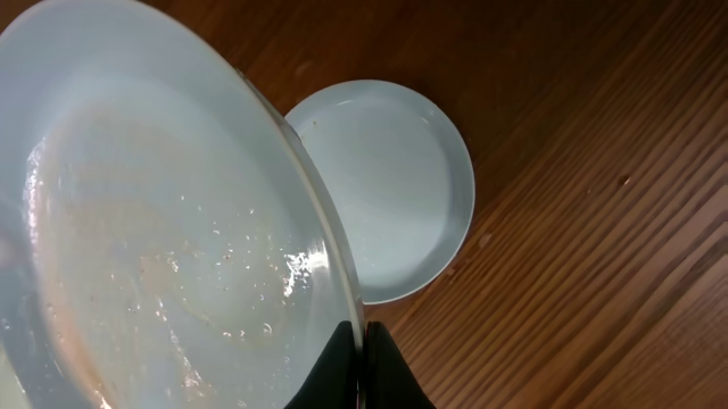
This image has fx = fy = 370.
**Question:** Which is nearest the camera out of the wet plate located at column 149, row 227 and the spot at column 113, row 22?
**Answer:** the spot at column 113, row 22

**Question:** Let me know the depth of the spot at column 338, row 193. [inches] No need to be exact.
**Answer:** 13 in

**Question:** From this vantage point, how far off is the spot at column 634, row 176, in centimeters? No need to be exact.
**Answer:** 27 cm

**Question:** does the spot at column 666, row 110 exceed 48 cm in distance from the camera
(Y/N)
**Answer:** N

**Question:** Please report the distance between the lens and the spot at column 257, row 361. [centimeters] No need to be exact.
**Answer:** 12 cm

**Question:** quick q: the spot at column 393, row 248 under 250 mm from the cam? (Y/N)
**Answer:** N

